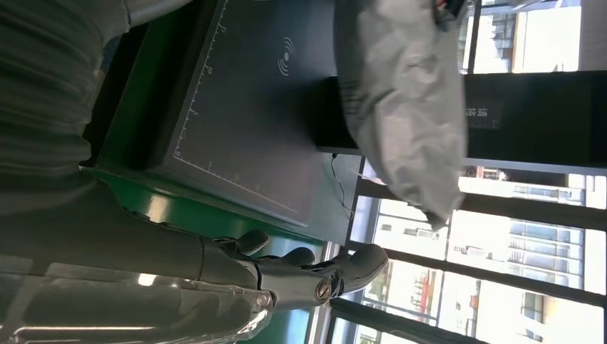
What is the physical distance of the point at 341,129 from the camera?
1.911 ft

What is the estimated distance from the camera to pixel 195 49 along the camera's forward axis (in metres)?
0.307

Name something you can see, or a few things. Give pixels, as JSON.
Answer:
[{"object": "plate", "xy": [243, 121]}, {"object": "package", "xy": [404, 92]}]
